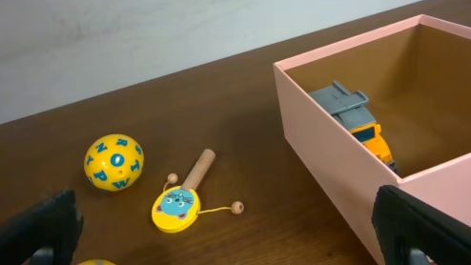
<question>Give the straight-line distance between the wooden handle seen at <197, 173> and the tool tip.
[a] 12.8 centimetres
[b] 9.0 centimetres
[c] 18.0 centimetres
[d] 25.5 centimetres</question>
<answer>d</answer>
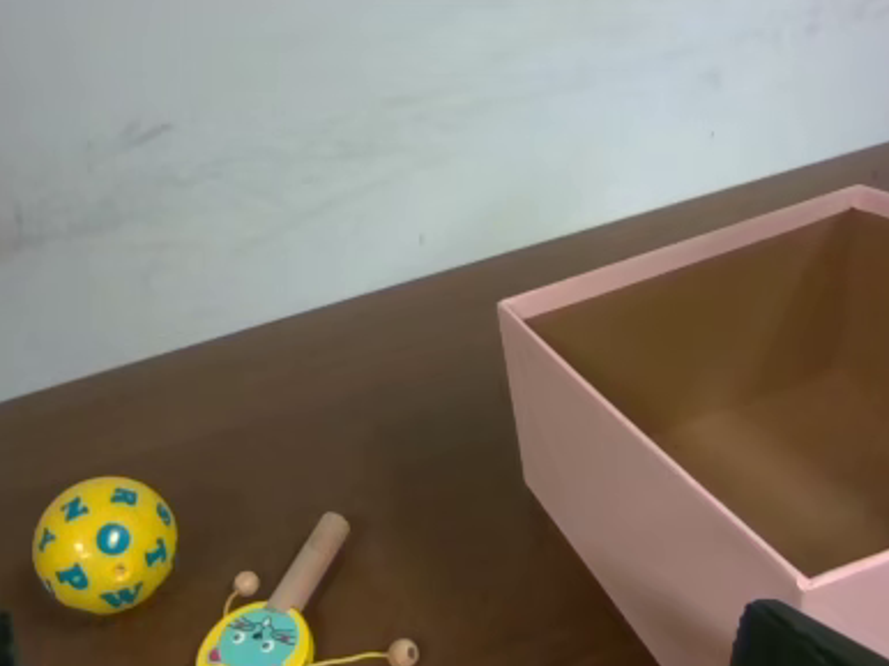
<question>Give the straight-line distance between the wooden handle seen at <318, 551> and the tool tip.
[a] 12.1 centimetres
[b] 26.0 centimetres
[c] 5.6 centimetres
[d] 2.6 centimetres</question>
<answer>b</answer>
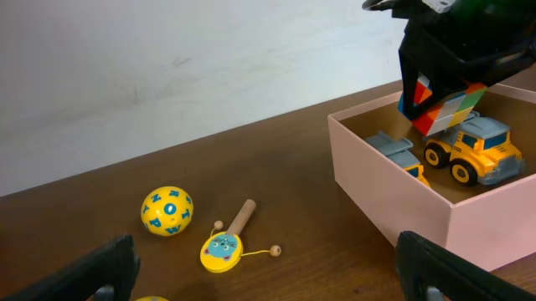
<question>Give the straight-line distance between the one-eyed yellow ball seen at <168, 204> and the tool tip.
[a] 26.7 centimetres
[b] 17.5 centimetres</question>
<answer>a</answer>
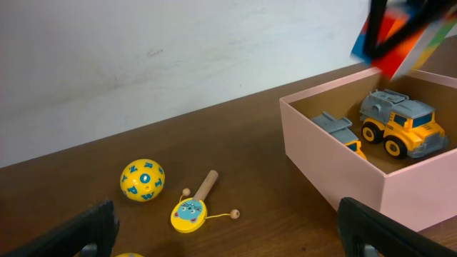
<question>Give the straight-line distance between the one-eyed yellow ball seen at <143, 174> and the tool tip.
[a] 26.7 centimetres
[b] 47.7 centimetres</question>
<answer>a</answer>
